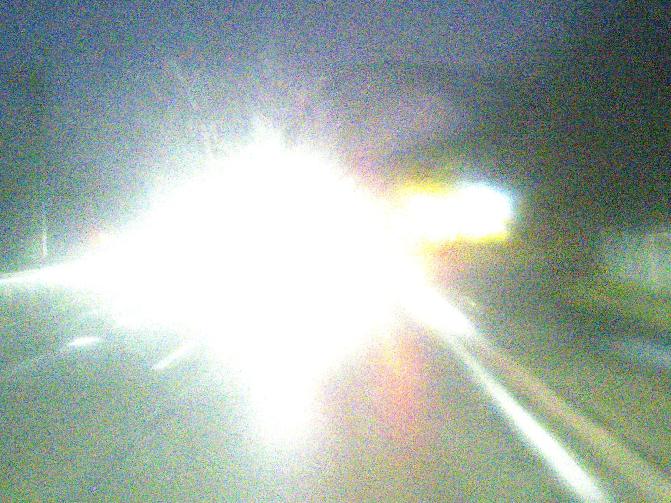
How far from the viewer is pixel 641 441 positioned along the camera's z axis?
32.2 feet

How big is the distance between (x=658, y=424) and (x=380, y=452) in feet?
6.40

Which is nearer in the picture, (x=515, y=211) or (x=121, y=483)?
(x=121, y=483)

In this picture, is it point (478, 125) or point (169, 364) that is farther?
point (478, 125)

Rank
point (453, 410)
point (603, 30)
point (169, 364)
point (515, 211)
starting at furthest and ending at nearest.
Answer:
point (515, 211) → point (603, 30) → point (169, 364) → point (453, 410)

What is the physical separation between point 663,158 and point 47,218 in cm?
1732

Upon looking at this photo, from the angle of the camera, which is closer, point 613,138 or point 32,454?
point 32,454

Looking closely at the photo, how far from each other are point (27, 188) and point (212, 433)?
31422mm

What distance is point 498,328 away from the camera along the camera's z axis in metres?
71.0

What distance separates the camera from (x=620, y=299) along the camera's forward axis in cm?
2636

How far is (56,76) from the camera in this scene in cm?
4125

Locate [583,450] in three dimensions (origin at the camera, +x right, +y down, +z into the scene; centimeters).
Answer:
(166, 133, 999)

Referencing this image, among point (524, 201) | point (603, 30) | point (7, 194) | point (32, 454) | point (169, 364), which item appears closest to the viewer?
point (32, 454)

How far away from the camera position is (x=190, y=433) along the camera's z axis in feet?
36.9

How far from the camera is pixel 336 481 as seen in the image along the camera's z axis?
9108mm

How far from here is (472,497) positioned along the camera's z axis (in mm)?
8417

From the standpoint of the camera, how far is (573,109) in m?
33.6

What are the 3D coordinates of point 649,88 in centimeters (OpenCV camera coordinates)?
(679, -351, 3207)

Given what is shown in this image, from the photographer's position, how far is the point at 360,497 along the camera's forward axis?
27.4ft

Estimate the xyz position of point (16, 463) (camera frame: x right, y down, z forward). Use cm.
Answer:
(-219, 145, 1026)

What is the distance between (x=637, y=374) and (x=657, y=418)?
316cm

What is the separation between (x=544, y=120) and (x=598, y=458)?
53.6 m

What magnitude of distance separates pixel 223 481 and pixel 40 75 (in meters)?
33.5
